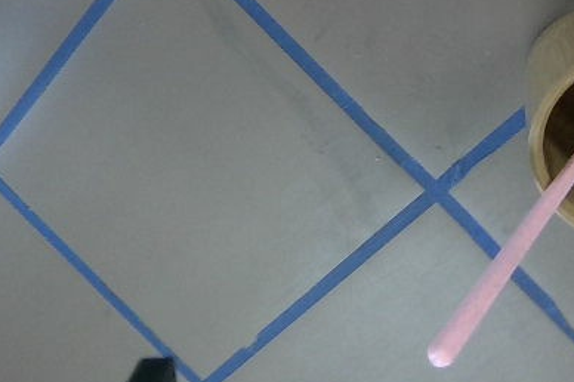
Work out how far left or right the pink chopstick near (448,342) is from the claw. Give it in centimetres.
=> For the pink chopstick near (448,342): 2.5 centimetres right.
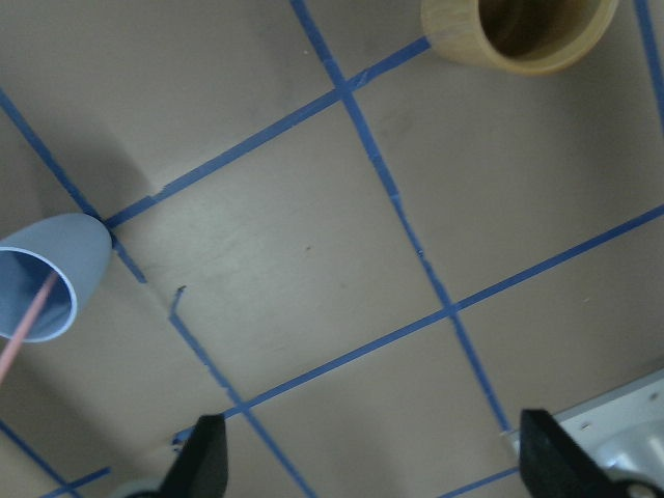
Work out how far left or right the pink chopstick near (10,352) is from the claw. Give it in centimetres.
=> For the pink chopstick near (10,352): 24.6 centimetres left.
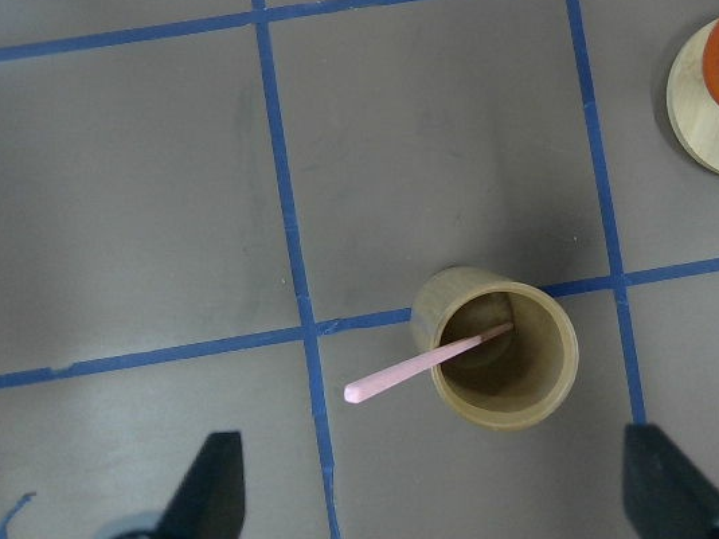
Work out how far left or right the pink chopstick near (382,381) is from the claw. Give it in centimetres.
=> For the pink chopstick near (382,381): 1.3 centimetres left.
